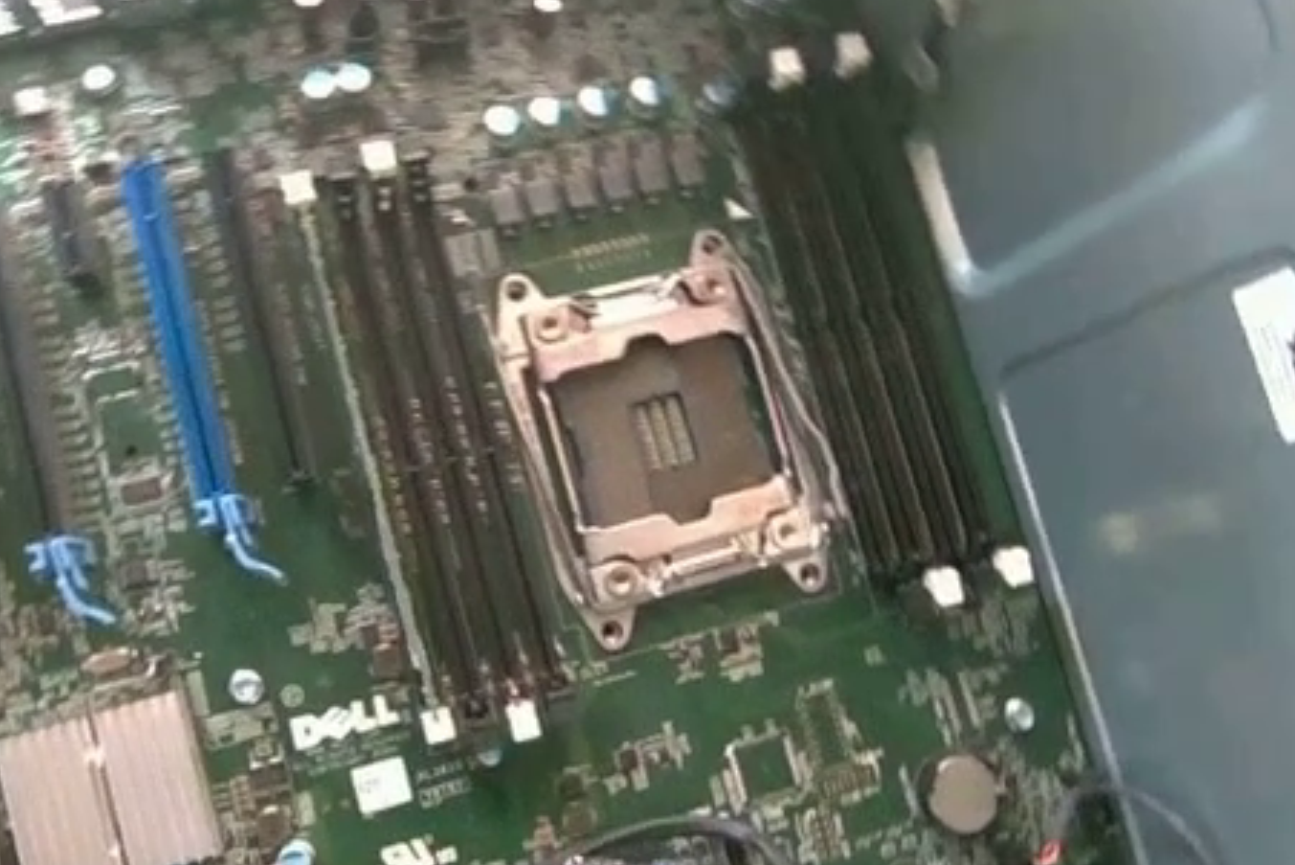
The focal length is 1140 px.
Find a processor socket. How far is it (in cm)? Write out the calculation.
Position in the image: (673, 443)
Edge pixels: (627, 283), (711, 581)
Span in the image = sqrt((711 - 627)**2 + (581 - 283)**2) = 310 px
True span ~ 8.3 cm
Distance from the camera = focal length * true span / span in the image = 1140 * 8.3 / 310 = 30.5 cm
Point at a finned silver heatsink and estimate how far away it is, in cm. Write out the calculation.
Position in the image: (104, 788)
Edge pixels: (12, 825), (201, 778)
Span in the image = sqrt((201 - 12)**2 + (825 - 778)**2) = 195 px
True span ~ 4.4 cm
Distance from the camera = focal length * true span / span in the image = 1140 * 4.4 / 195 = 25.7 cm
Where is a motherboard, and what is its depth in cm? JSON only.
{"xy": [340, 443], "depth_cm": 29.2}
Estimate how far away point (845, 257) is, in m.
0.32
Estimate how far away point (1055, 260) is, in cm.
27.2
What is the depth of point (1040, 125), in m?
0.27
